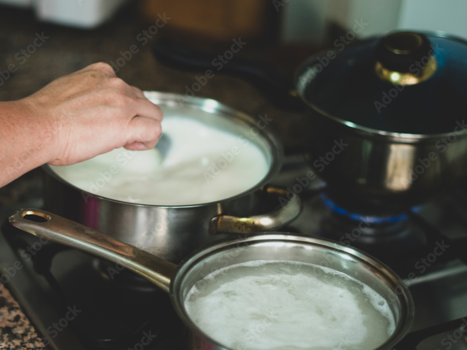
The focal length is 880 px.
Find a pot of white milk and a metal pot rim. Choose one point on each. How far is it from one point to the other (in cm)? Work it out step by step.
Pot of white milk: pixel (179, 181), depth: about 82.6 cm
Metal pot rim: pixel (207, 108), depth: about 90.4 cm
Gap across the image: about 7.9 cm
Depth gap = 90.4 - 82.6 = 7.8 cm
Straight-line distance = sqrt(gap across the image^2 + depth gap^2) = sqrt(7.9^2 + 7.8^2) = 11.1 cm
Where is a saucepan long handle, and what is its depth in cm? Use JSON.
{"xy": [95, 244], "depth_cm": 68.1}
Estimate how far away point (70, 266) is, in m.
0.797
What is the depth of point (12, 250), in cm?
81.1
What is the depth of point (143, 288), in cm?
76.7
